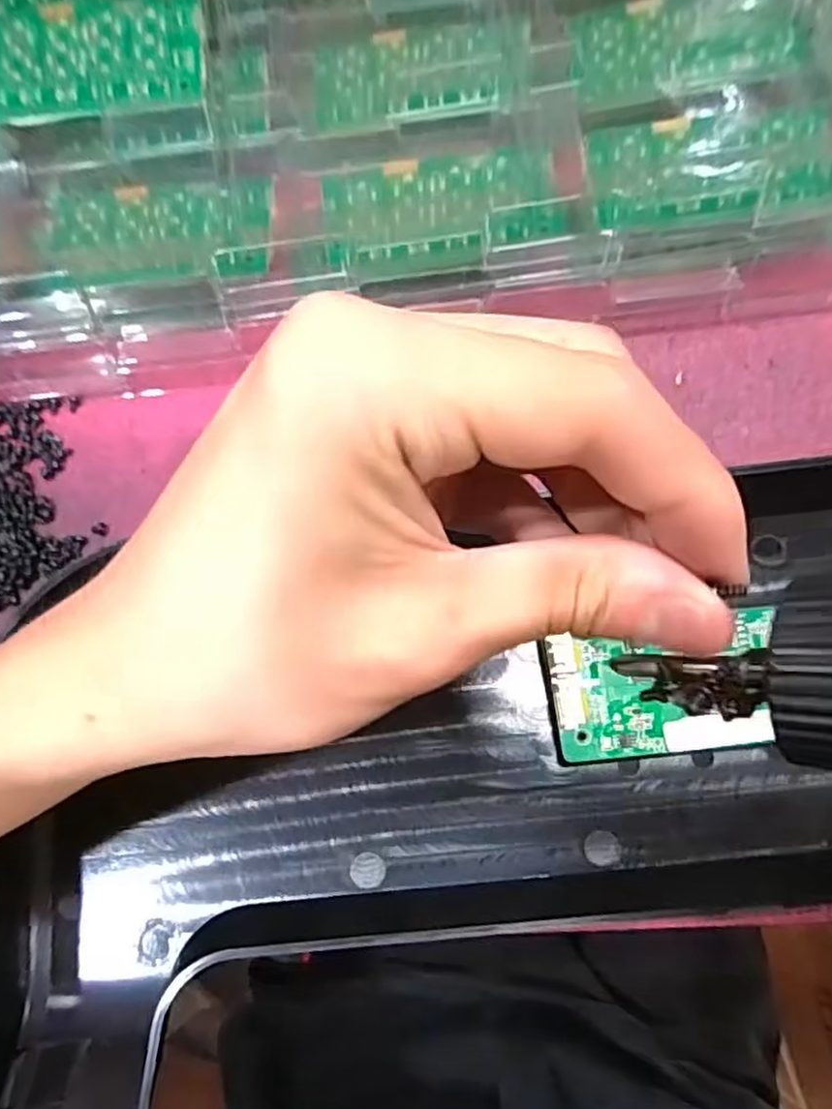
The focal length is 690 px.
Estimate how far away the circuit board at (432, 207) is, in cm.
28.0
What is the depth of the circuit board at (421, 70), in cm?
29.7
